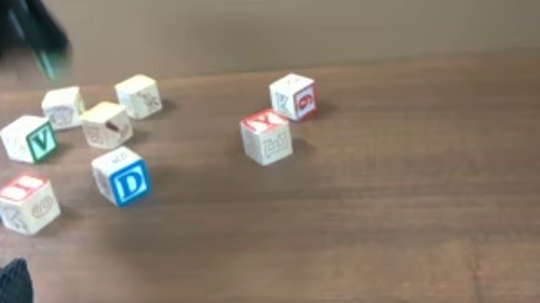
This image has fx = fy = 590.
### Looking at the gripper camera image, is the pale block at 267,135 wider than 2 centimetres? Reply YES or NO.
YES

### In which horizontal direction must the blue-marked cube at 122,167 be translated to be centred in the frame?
right

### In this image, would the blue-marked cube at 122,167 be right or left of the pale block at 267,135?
left

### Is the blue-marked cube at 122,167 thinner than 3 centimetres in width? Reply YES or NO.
NO

